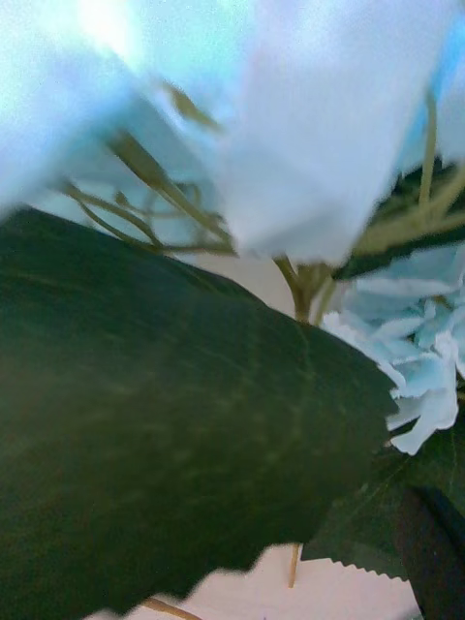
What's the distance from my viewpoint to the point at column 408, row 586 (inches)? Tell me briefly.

That's 9.6 inches.

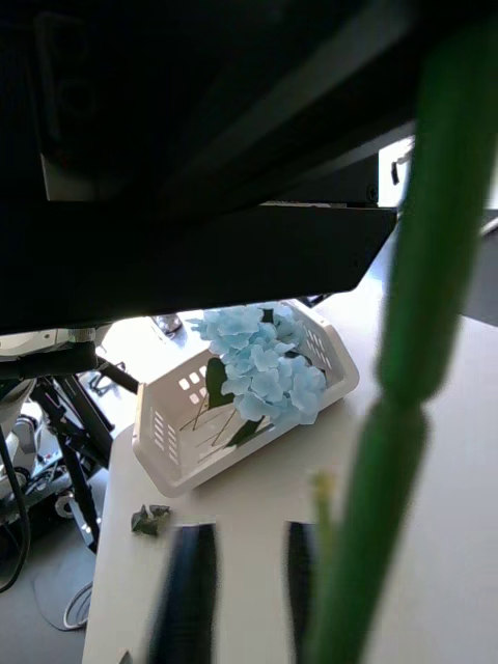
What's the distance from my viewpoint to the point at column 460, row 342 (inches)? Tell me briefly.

That's 24.9 inches.

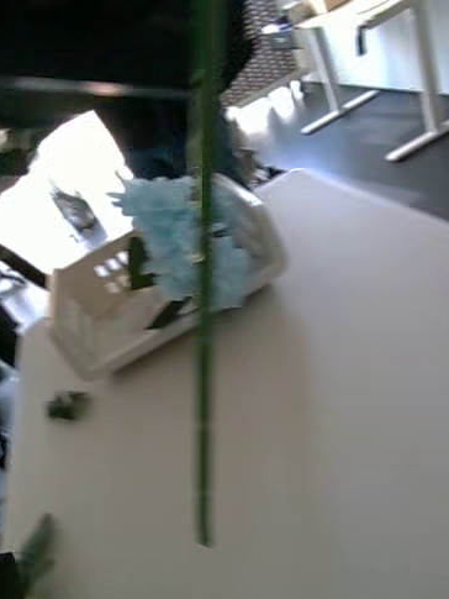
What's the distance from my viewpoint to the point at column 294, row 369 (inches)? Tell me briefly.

That's 23.1 inches.

